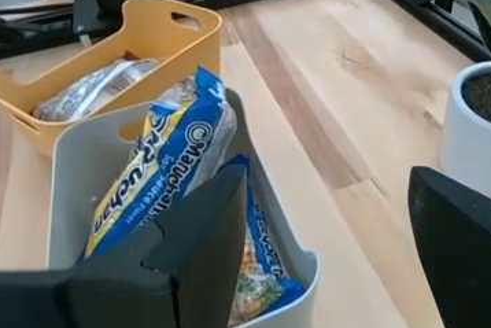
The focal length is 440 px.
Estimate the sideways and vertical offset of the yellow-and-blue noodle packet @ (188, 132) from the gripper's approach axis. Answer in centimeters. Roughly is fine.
left: 7, down: 5
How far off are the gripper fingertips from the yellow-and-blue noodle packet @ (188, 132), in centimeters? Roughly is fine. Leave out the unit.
16
